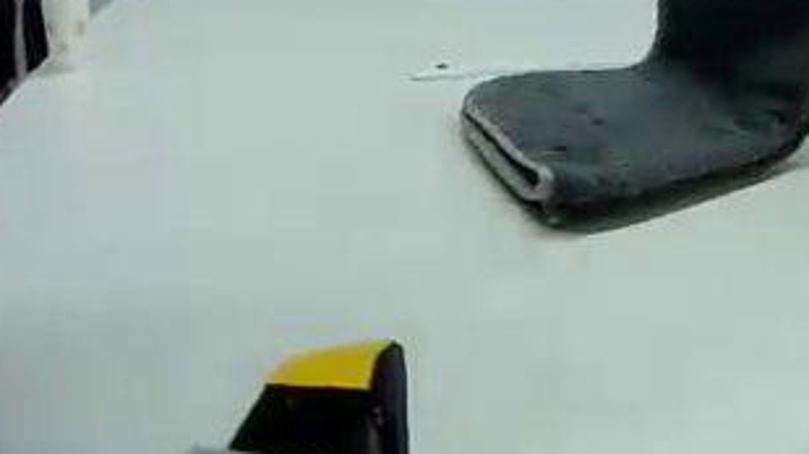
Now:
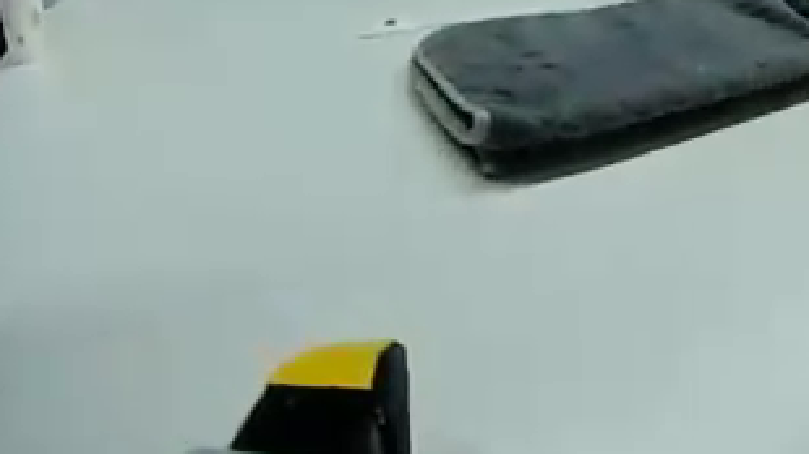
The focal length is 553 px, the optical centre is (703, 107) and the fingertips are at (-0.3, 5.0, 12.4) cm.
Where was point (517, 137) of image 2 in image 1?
[579, 194]
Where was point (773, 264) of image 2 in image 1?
out of view
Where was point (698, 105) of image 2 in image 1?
[737, 164]
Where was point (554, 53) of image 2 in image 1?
[601, 108]
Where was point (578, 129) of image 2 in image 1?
[631, 187]
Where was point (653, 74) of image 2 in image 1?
[693, 131]
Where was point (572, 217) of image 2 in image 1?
[626, 268]
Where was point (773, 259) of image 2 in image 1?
out of view
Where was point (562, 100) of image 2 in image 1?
[613, 156]
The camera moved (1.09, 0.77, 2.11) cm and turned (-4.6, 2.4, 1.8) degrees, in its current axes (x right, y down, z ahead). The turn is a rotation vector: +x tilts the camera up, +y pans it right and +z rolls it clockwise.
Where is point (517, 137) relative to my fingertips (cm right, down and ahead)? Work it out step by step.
In image 1: (579, 194)
Lens distortion: too large to triangulate
Estimated depth: about 25.0 cm
Right of the camera: about -8.8 cm
Down from the camera: about 1.4 cm
From the fingertips = (right, down, depth) - fingertips = (-8.8, 1.4, 25.0) - (-0.3, 5.0, 12.4) = (-8.5, -3.6, 12.6) cm
Between the fingers? no
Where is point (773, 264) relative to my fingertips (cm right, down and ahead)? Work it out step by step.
In image 1: out of view, so can't triangulate
Estimated depth: about 22.7 cm
Right of the camera: about 3.0 cm
Down from the camera: about 6.7 cm
From the fingertips = (right, down, depth) - fingertips = (3.0, 6.7, 22.7) - (-0.3, 5.0, 12.4) = (3.3, 1.7, 10.3) cm
Between the fingers? no
